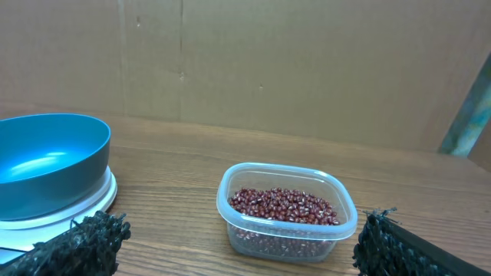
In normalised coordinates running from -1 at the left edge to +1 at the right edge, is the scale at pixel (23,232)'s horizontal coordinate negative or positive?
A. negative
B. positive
A
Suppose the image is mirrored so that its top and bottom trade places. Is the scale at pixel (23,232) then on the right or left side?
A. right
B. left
B
